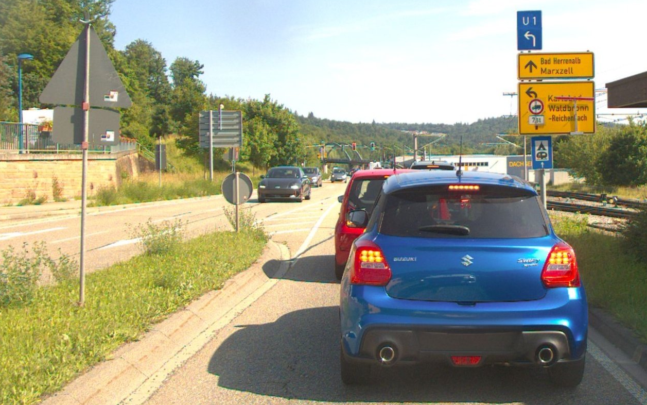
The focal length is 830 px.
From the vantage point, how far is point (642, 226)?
11.4 m

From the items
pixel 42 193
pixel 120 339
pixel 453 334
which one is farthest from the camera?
pixel 42 193

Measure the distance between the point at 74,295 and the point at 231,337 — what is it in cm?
188

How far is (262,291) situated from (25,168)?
2130cm

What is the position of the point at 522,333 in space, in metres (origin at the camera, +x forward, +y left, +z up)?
(5.34, -1.29, -0.81)

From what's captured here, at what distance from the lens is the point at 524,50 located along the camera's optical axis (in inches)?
755

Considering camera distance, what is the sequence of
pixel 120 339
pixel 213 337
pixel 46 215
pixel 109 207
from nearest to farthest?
pixel 120 339
pixel 213 337
pixel 46 215
pixel 109 207

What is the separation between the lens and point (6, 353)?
611 cm

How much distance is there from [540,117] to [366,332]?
1466 centimetres

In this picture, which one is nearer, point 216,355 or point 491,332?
point 491,332

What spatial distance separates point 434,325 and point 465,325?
20cm

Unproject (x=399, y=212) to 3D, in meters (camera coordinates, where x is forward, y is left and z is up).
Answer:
(5.61, -0.51, -0.06)

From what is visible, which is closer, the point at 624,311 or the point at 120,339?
the point at 120,339

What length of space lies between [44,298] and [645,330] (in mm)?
5590

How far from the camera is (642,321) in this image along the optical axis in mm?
7123

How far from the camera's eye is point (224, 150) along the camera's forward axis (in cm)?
6658

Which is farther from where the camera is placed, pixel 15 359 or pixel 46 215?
pixel 46 215

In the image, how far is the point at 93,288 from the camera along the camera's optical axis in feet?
30.1

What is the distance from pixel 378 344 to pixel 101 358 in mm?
1998

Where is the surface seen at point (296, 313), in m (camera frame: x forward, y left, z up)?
(8.82, 0.28, -1.10)

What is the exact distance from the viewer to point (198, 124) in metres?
66.3

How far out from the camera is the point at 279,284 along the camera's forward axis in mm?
10863

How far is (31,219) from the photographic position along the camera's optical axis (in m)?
23.7
